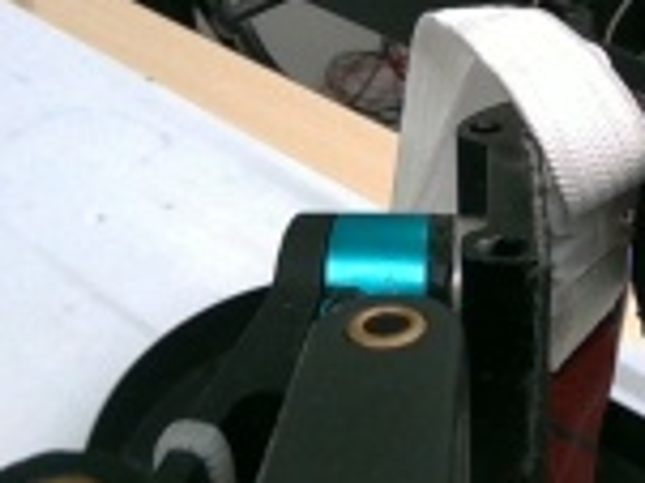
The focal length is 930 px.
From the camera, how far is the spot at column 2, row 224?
47.8 centimetres
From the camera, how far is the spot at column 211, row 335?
39.0 centimetres
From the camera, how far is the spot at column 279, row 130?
55.2 centimetres
